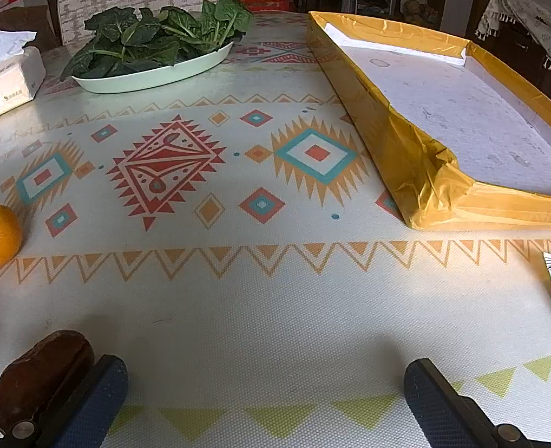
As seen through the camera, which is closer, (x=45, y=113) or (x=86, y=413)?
(x=86, y=413)

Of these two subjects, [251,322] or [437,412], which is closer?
[437,412]

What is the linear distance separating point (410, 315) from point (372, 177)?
8.9 centimetres

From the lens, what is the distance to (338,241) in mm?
153

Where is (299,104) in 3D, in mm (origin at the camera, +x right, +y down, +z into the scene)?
(19, -92, 245)

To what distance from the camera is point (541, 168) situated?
21.7 cm

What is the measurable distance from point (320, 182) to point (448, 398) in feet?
0.428

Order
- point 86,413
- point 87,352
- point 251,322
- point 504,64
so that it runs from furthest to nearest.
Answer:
point 504,64
point 251,322
point 87,352
point 86,413

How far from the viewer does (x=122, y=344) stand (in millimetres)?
114

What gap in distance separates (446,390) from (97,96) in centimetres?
34.1

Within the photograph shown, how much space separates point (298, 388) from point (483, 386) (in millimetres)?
77

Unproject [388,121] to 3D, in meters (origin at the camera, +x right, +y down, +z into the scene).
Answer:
(0.058, -0.054, 0.159)

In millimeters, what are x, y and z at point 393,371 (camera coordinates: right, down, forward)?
(45, 54, 110)

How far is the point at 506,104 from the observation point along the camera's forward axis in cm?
30.0

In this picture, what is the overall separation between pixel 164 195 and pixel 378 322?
0.124 m

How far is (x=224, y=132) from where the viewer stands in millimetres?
215

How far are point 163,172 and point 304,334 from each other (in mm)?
124

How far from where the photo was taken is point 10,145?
0.733ft

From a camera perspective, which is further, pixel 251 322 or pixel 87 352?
pixel 251 322

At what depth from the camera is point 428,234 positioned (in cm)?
15.9

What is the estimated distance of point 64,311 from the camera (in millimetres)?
122

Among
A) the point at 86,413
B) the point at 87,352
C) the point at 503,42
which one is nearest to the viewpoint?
the point at 86,413

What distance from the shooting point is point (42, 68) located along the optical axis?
0.322 meters
